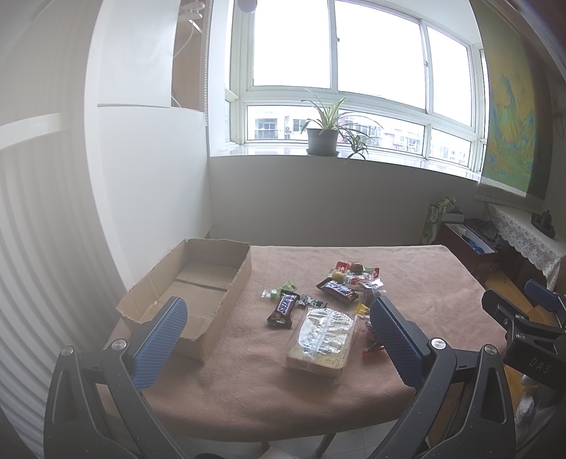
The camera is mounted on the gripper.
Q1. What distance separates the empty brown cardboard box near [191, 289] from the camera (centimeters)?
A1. 40.4

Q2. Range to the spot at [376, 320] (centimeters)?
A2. 9.9

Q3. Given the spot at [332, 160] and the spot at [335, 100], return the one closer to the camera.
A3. spot at [332, 160]

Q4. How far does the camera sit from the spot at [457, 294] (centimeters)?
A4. 36.5

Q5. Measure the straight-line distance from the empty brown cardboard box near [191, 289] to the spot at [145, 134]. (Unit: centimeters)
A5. 37.5

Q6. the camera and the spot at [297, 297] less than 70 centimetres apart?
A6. Yes.

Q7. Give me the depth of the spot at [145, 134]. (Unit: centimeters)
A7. 40.4

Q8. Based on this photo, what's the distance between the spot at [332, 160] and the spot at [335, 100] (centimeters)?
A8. 86.8

